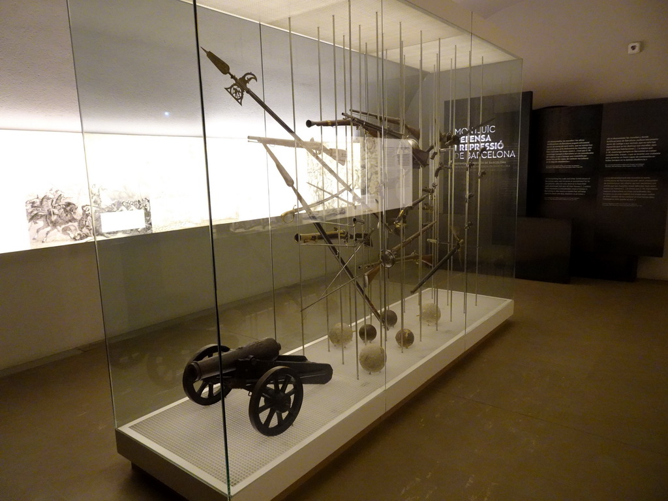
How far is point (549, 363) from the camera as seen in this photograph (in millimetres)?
3033

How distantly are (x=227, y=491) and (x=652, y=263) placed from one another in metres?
5.56

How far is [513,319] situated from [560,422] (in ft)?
5.48

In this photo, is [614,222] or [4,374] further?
[614,222]

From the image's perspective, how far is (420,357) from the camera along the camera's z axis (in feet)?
8.73

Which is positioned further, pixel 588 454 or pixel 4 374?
pixel 4 374

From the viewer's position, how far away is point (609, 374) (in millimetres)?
2871

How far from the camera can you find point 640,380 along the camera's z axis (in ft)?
9.13

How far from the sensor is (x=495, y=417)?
7.80 feet

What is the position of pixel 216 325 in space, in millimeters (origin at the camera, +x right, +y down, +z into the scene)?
(-365, 234, 1484)

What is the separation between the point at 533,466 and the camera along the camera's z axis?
1.99 m

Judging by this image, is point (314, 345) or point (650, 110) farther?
point (650, 110)

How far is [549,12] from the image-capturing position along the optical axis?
5797mm

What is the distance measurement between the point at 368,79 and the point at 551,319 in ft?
8.86

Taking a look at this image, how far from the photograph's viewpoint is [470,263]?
3400mm

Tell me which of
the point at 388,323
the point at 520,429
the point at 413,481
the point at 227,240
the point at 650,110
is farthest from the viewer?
the point at 650,110

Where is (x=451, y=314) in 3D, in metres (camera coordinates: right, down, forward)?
(0.80, 0.43, 3.25)

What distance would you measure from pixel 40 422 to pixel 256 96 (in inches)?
79.4

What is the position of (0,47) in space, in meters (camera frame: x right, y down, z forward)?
(-1.71, -1.04, 2.45)

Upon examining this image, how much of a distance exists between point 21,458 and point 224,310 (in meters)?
1.38

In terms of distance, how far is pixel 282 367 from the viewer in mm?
1777

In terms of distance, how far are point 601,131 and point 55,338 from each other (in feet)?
18.2

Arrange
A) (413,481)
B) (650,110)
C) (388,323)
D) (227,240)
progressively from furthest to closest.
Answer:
(650,110) → (388,323) → (413,481) → (227,240)
